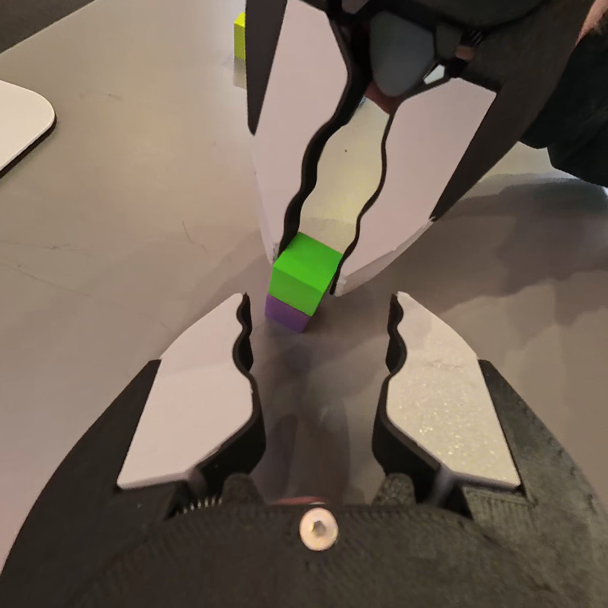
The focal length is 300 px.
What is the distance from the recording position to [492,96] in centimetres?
9.1

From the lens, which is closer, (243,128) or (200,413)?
(200,413)

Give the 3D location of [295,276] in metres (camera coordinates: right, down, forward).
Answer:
(-0.003, -0.011, 0.133)

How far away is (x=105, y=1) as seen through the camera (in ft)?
1.02

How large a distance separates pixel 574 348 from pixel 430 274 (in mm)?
120

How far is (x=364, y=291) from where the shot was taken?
0.661 feet

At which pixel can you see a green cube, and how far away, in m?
(304, 271), 0.135 m

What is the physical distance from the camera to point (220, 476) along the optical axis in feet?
0.22

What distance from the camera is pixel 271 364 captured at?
0.546ft

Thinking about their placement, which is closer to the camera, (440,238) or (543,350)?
(543,350)

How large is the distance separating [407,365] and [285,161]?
8.8cm

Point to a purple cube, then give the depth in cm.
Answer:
(284, 316), 16.9 cm

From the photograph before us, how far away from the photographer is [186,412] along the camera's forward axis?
7.3cm

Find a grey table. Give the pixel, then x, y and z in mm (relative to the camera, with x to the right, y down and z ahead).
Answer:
(78, 271), at (-122, -17, 174)

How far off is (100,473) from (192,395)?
0.076 ft

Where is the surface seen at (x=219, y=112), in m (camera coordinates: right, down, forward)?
(-0.068, -0.158, 0.264)

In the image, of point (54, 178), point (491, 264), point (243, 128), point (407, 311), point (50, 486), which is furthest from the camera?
point (243, 128)

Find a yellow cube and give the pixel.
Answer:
(239,34)

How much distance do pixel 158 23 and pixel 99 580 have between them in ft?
1.37

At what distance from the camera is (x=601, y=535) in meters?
0.05

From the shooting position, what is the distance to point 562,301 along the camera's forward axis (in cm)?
23.1
